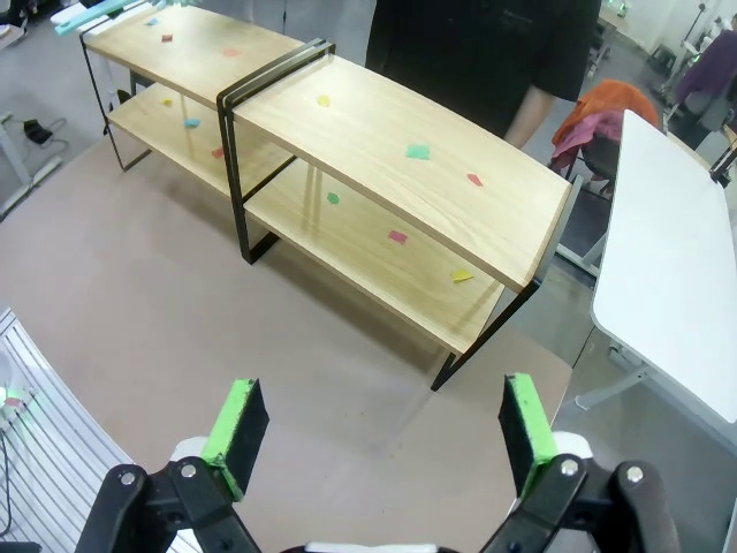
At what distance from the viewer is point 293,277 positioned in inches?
29.33

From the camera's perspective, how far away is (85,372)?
1.926 ft

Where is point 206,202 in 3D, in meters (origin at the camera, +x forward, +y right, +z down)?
(0.798, -0.332, -0.169)

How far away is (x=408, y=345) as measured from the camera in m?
0.71

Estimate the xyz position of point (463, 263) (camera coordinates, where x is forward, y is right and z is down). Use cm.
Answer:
(62.0, 14.4, -3.3)

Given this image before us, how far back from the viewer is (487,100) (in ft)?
2.92

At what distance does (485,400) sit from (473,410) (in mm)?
30

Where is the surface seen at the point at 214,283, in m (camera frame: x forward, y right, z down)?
(0.713, -0.276, -0.001)

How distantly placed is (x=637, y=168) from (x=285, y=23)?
2821 millimetres

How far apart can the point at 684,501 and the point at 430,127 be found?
2072 millimetres

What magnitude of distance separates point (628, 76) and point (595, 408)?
367.5cm

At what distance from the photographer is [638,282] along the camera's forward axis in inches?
34.94

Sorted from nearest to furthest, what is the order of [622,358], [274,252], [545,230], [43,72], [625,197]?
1. [545,230]
2. [274,252]
3. [625,197]
4. [622,358]
5. [43,72]

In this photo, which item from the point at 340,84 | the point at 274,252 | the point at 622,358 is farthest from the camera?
the point at 622,358

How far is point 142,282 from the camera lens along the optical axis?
27.13 inches

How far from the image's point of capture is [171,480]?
89 millimetres

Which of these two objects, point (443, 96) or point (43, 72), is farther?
point (43, 72)

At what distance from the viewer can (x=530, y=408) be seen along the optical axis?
0.11m

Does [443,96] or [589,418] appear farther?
[589,418]

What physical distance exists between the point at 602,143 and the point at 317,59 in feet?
6.31

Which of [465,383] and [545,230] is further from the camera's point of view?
[465,383]

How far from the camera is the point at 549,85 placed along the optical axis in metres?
0.79

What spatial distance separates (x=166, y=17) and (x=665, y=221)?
4.545ft
